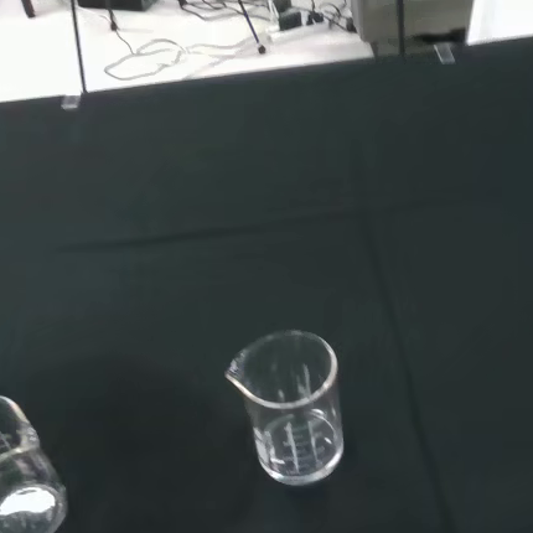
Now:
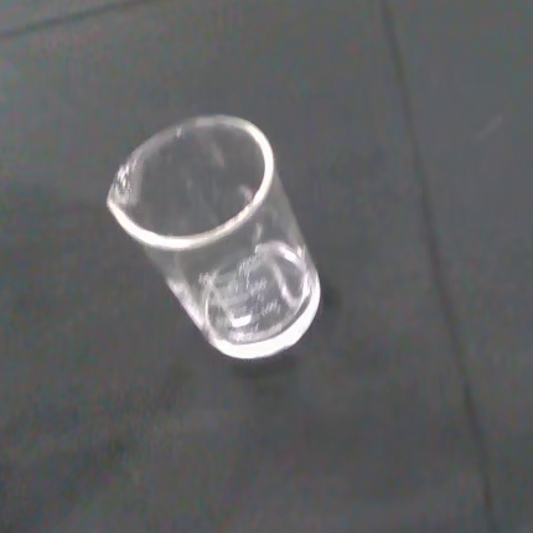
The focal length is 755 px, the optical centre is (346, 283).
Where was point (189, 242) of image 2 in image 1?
[288, 405]
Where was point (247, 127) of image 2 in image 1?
[319, 338]
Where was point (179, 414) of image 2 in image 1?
[249, 521]
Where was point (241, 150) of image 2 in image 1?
[312, 351]
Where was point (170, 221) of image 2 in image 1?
[261, 391]
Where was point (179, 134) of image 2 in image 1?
[276, 339]
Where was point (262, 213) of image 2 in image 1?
[330, 391]
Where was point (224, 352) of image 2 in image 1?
[279, 481]
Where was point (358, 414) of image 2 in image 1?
[372, 525]
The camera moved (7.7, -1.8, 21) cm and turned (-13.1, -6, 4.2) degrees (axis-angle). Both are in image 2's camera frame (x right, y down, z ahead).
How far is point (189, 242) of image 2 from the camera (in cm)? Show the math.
In image 1: (288, 405)
Lens distortion: small
Corrected for the turn = (288, 405) rotated by (13.1, 6, -4.2) degrees = (370, 232)
Parallax in x = 370 - 189 = 181 px
Pixels from centre = 370 - 346 = 24 px
Depth = (focal length * move right - pixels from centre * move ahead) / parallax = (755 * 7.7 - 24 * 21) / 181 = (5813.5 - 504) / 181 = 5309.5 / 181 = 29.3 cm
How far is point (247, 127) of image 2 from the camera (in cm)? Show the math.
In image 1: (319, 338)
Lens distortion: small
Corrected for the turn = (319, 338) rotated by (13.1, 6, -4.2) degrees = (396, 163)
Parallax in x = 396 - 247 = 149 px
Pixels from centre = 396 - 346 = 50 px
Depth = (focal length * move right - pixels from centre * move ahead) / parallax = (755 * 7.7 - 50 * 21) / 149 = (5813.5 - 1050) / 149 = 4763.5 / 149 = 32.0 cm
